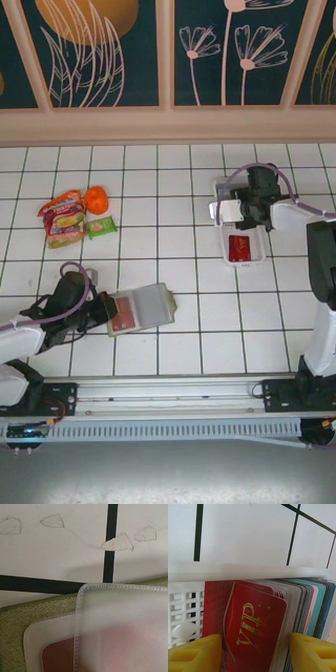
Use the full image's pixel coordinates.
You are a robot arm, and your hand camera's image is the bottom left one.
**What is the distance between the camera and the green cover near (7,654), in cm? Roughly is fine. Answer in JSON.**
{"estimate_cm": 8}

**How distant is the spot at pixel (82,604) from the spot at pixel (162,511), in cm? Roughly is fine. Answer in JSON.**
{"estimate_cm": 5}

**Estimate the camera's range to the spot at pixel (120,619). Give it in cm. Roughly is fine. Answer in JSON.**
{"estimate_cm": 10}

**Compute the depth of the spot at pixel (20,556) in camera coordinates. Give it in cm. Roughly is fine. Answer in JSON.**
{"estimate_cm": 8}

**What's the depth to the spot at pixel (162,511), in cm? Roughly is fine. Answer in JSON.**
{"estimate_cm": 11}

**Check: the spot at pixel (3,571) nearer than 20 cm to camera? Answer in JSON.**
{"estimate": true}

